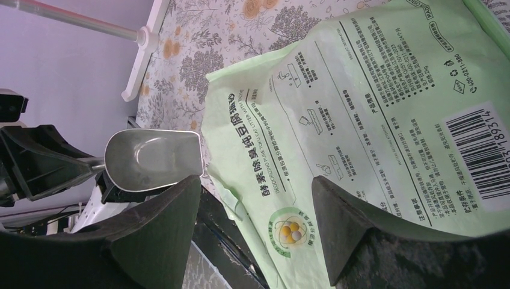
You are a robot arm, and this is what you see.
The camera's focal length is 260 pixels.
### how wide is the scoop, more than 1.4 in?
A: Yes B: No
A

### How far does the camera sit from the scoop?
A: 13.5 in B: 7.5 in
A

